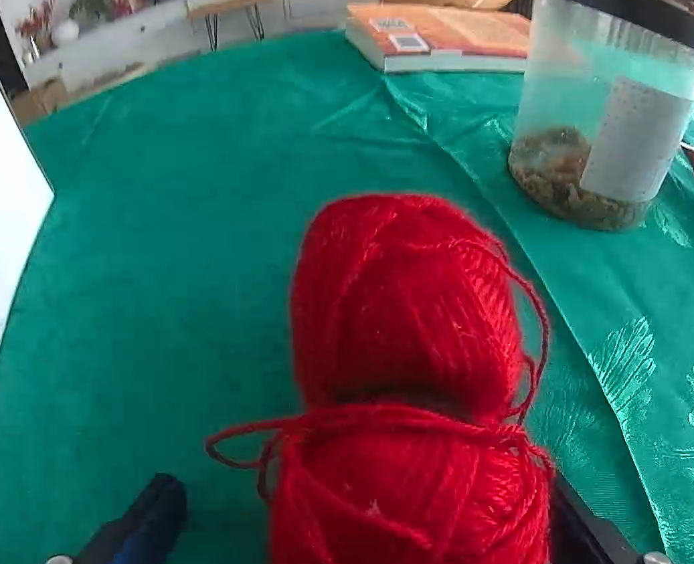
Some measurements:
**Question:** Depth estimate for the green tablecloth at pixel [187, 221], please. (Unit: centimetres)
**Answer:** 18.9 cm

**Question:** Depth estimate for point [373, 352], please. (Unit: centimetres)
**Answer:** 8.0 cm

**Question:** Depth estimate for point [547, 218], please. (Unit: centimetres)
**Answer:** 17.8 cm

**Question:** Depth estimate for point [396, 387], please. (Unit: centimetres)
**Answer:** 7.9 cm

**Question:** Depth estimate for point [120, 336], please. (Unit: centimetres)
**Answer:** 14.7 cm

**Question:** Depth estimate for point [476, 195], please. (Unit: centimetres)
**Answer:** 18.9 cm

